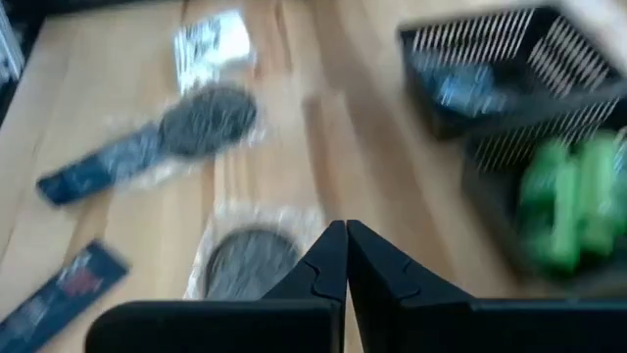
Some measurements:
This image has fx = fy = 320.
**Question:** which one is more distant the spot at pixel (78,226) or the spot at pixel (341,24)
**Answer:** spot at pixel (341,24)

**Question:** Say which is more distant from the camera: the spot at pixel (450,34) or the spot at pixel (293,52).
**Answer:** spot at pixel (293,52)

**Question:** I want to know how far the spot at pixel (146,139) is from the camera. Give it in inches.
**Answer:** 11.7

